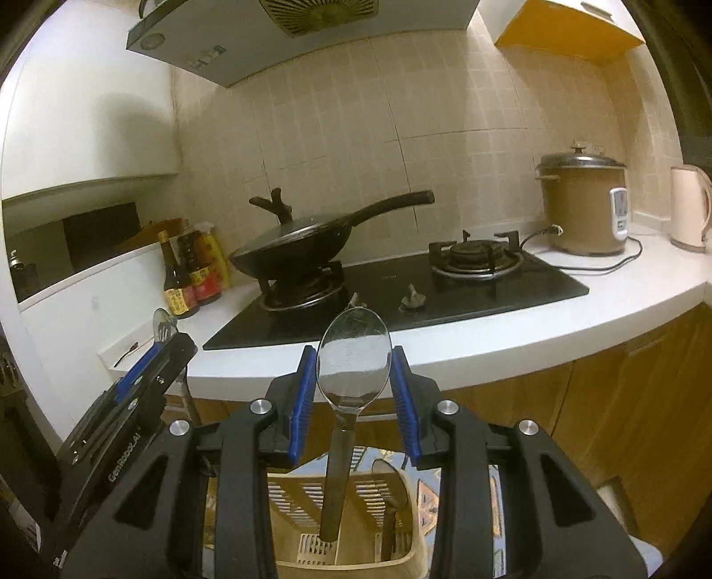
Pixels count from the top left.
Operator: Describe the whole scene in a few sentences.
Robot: A gripper with blue-edged fingers holds a spoon upright over a pale plastic basket with slotted sides. Behind it is a white counter with a black gas stove, a covered dark pan and a rice cooker. Sauce bottles stand to the left, against a beige tiled wall with a range hood above.
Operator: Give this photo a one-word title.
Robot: Kitchen
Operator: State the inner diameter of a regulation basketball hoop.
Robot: 18 inches (about 46 cm)
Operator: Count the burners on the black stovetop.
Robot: There are two burners on the black stovetop.
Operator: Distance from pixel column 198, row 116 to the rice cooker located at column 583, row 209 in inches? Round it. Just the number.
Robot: 50
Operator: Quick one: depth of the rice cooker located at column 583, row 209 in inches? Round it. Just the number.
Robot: 17
